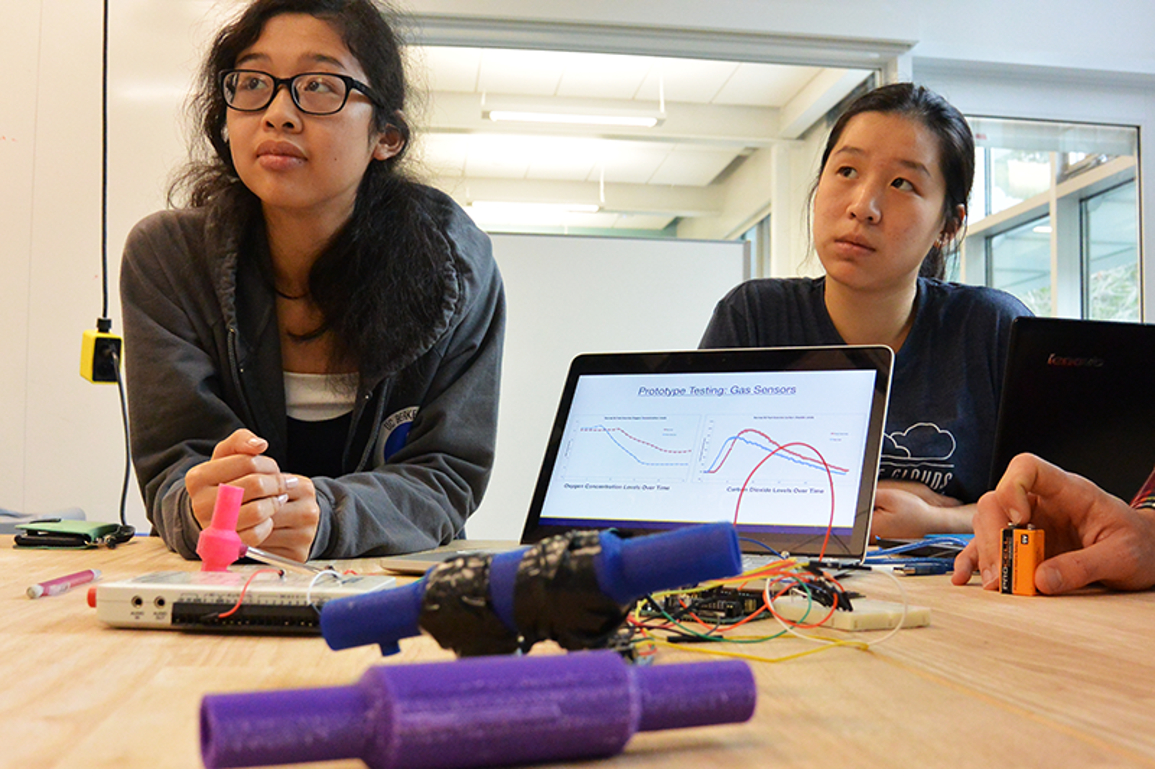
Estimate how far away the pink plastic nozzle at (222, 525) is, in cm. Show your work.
Opposite edges: (220, 484), (220, 571)
True size ≈ 6.9 cm
Apparent size = 571 - 484 = 87 px
Focal length ≈ 940 px
Depth = focal length × true size / apparent size = 940 × 6.9 / 87 = 74.6 cm
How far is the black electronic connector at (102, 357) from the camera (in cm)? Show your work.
Opposite edges: (97, 329), (97, 384)
True size ≈ 10.1 cm
Apparent size = 384 - 329 = 55 px
Depth = focal length × true size / apparent size = 940 × 10.1 / 55 = 172.6 cm
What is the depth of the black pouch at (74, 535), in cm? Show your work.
Opposite edges: (16, 534), (134, 534)
True size ≈ 14.7 cm
Apparent size = 134 - 16 = 118 px
Depth = focal length × true size / apparent size = 940 × 14.7 / 118 = 117.1 cm
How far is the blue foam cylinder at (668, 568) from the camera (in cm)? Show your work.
Opposite edges: (595, 570), (740, 557)
True size ≈ 5.3 cm
Apparent size = √((740 - 595)² + (570 - 557)²) = 146 px
Depth = focal length × true size / apparent size = 940 × 5.3 / 146 = 34.1 cm
